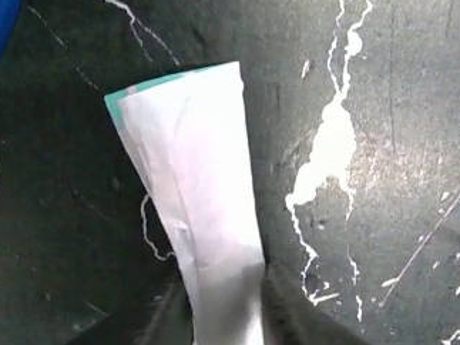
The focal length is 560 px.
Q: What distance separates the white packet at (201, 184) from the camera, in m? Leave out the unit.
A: 0.132
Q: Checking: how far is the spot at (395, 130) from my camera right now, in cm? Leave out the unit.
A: 13.7
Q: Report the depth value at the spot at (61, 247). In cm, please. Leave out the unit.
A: 14.4
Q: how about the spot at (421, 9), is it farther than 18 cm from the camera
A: Nope
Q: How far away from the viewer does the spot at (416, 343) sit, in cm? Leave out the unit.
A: 16.1
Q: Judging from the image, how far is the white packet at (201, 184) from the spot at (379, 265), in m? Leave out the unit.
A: 0.056
